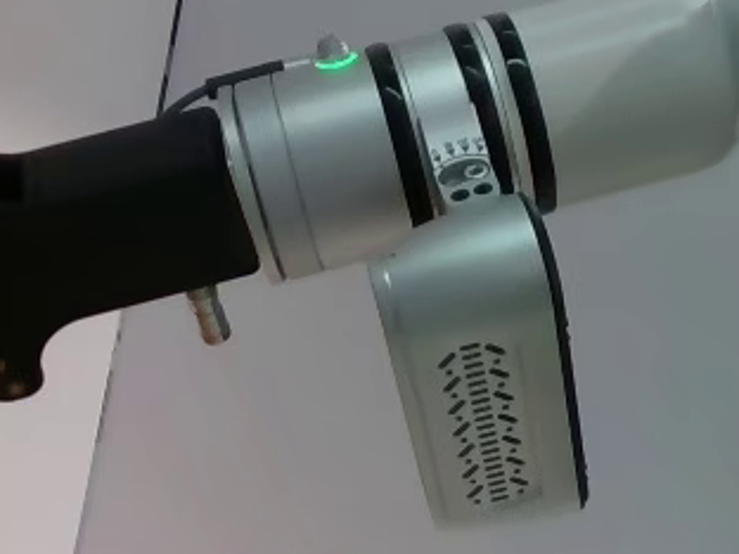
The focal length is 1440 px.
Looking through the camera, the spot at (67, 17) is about 787mm away.
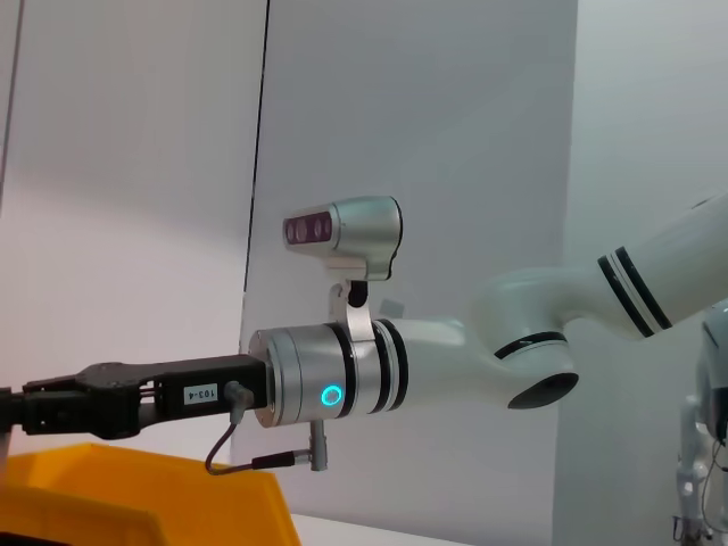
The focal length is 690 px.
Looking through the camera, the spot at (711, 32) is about 2303mm away.
